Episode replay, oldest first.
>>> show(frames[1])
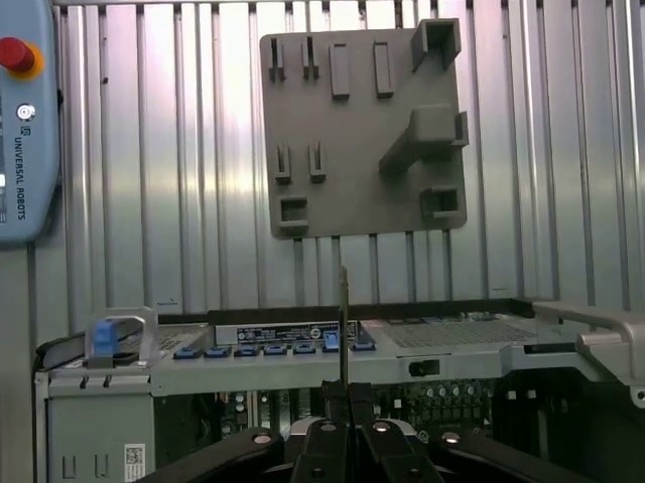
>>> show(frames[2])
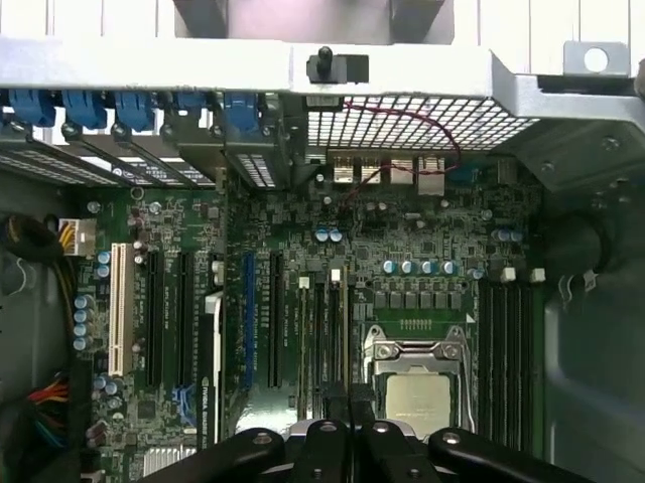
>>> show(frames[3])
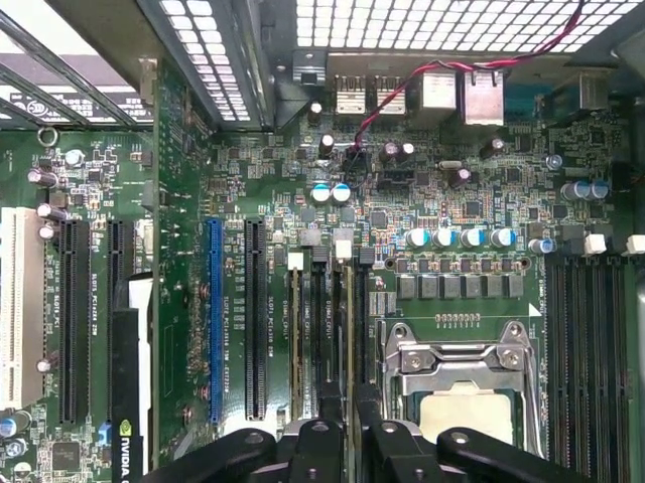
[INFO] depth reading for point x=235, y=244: 7.4 in
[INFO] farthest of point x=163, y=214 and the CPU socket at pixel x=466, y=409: The CPU socket at pixel x=466, y=409
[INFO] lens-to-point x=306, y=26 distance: 5.4 in
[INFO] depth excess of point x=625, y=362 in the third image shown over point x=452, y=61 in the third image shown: 1.2 in
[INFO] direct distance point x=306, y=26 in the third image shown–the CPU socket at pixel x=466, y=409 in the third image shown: 6.8 in
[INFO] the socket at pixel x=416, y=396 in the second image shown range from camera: 10.5 in
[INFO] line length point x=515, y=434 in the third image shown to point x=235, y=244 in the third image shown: 6.2 in
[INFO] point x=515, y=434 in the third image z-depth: 7.3 in
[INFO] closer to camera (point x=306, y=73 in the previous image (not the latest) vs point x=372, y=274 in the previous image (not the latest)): Point x=306, y=73 in the previous image (not the latest)
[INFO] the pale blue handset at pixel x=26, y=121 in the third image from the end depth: 15.0 in
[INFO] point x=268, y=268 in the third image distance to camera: 7.3 in
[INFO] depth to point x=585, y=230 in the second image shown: 9.3 in
